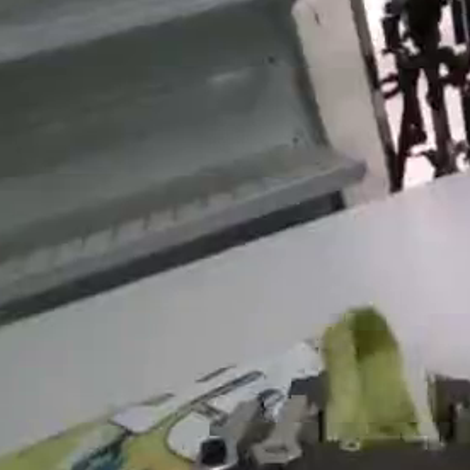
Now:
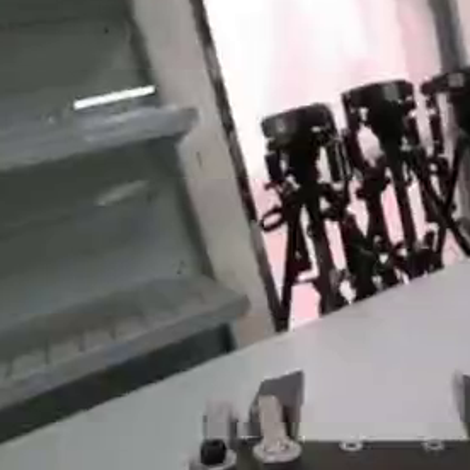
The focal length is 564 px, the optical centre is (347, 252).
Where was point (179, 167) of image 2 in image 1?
[296, 29]
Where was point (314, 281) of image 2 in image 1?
[428, 154]
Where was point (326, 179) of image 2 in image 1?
[447, 42]
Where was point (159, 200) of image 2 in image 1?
[276, 64]
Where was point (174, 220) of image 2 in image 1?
[290, 87]
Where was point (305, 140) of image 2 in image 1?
out of view
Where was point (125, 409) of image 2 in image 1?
[261, 252]
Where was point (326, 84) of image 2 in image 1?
out of view
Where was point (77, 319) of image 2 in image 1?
[201, 181]
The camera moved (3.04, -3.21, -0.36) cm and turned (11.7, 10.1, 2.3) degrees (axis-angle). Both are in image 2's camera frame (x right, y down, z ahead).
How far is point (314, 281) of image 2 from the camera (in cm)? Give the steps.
Match in image 1: (428, 154)
Lens distortion: small
Without the rotation = (428, 154) rotated by (-11.7, -10.1, -2.3) degrees = (326, 270)
Disparity in x = 326 - 314 = 12 px
Pixels from centre = 326 - 347 = -21 px
Depth = (focal length * move right - pixels from centre * move ahead) / disparity = (564 * 3.04 - (-21) * (-0.36)) / 12 = (1714.56 - 7.56) / 12 = 1707 / 12 = 142.2 cm
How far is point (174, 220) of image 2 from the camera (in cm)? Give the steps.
Match in image 1: (290, 87)
Lens distortion: small
Without the rotation = (290, 87) rotated by (-11.7, -10.1, -2.3) degrees = (186, 208)
Disparity in x = 186 - 174 = 12 px
Pixels from centre = 186 - 347 = -161 px
Depth = (focal length * move right - pixels from centre * move ahead) / disparity = (564 * 3.04 - (-161) * (-0.36)) / 12 = (1714.56 - 57.96) / 12 = 1656.6 / 12 = 138.0 cm
